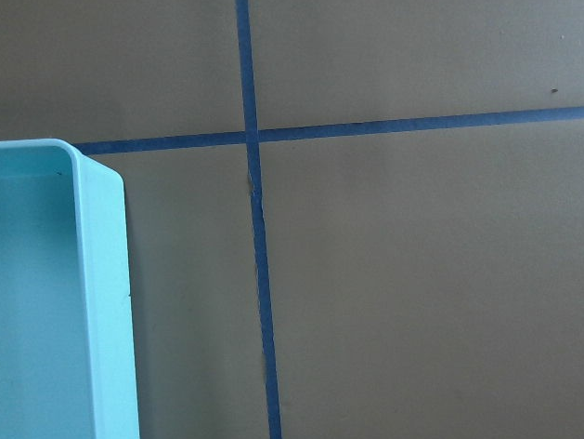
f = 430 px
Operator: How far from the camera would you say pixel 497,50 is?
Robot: 36.4 cm or so.
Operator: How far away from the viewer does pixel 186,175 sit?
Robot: Looks like 35.6 cm.
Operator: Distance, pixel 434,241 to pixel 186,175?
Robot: Roughly 21.7 cm.
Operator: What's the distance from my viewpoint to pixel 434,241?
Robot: The depth is 36.7 cm.
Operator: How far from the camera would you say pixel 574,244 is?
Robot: Looks like 37.2 cm.
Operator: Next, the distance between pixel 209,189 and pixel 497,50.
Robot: Best guess: 27.1 cm.
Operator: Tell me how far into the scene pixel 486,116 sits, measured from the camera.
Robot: Pixel 486,116 sits about 36.6 cm away.
